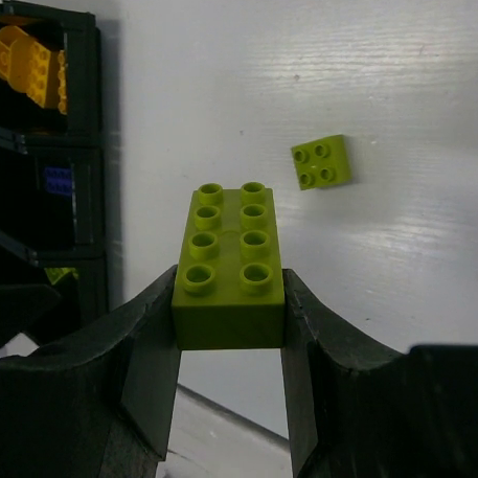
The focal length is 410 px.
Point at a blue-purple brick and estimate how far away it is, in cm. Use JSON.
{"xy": [58, 178], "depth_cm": 48.8}
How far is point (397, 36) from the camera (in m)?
0.246
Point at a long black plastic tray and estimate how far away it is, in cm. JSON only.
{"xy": [94, 101], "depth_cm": 39.8}
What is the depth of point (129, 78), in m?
0.394
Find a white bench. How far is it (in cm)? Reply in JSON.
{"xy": [449, 70], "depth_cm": 23.4}
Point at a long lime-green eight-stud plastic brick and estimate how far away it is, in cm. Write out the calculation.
Position in the image: (227, 237)
Edge pixels: (178, 267), (280, 265)
Span in the image = sqrt((280 - 178)^2 + (267 - 265)^2) = 102 px
Real span: about 3.2 cm
Distance = focal length * real span / span in the image = 410 * 3.2 / 102 = 12.9 cm
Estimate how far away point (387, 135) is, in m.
0.263
